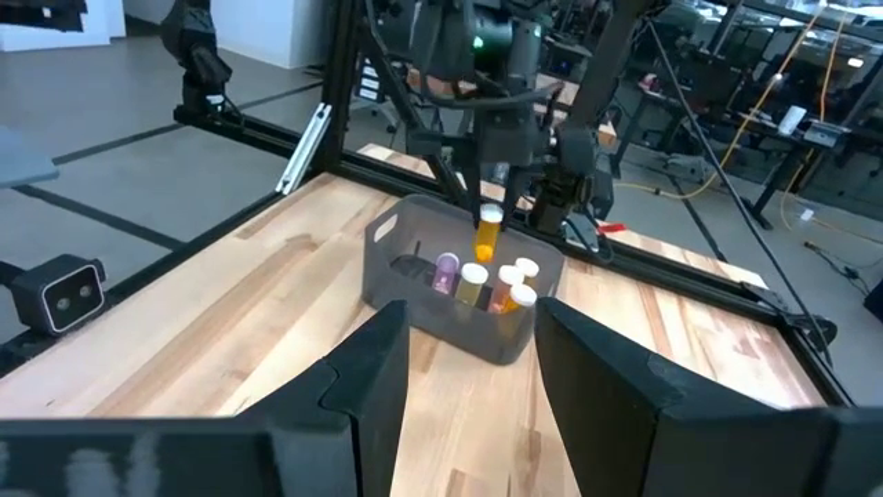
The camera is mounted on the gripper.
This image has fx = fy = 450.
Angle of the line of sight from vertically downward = 59 degrees
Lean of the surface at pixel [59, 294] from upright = 9 degrees
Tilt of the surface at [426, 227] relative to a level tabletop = 89 degrees
